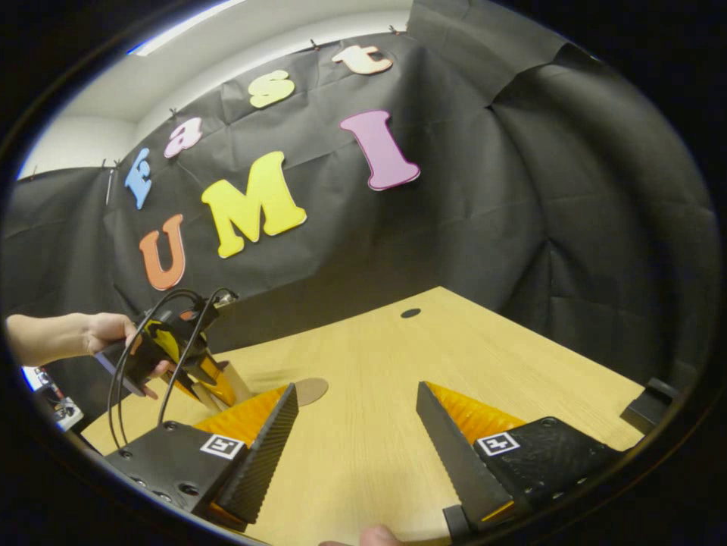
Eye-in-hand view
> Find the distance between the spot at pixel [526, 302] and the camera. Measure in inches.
around 26.2 in
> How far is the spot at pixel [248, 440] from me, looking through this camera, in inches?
around 2.9 in
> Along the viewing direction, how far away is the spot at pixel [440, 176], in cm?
around 65.4 cm
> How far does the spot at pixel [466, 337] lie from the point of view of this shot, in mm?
around 384 mm
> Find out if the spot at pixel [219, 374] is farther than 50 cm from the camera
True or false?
false
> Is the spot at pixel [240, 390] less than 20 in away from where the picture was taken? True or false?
true
